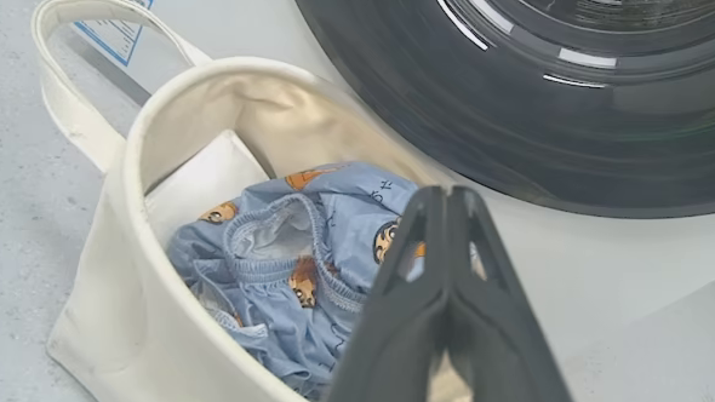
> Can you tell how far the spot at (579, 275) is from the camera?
~0.532 metres.
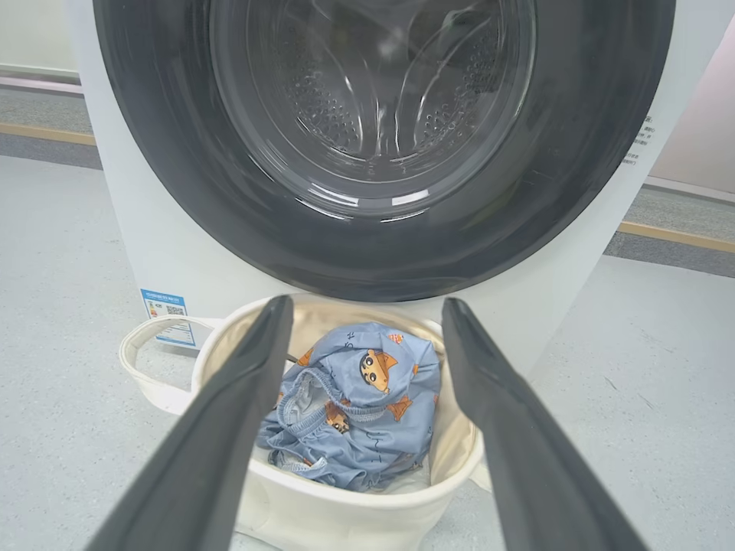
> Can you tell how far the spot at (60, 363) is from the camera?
~0.637 metres.
